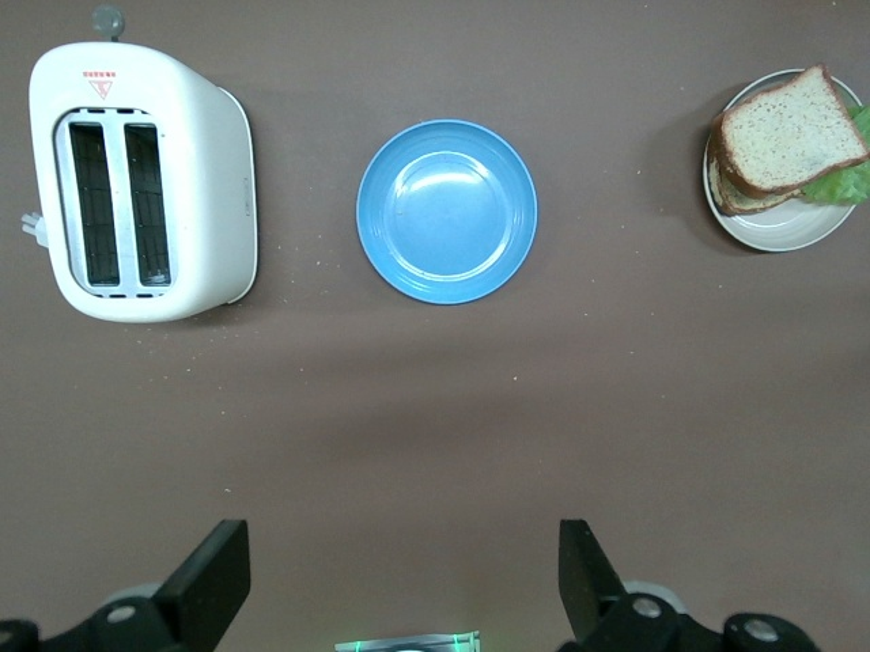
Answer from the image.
Input: How should I move — left/right, up/down — so the gripper aims at the white toaster located at (146, 224)?
Output: Left by 0.243 m, up by 0.129 m.
Input: If I'm looking through this camera, how far away is the white toaster located at (146, 224)?
Output: 0.450 m.
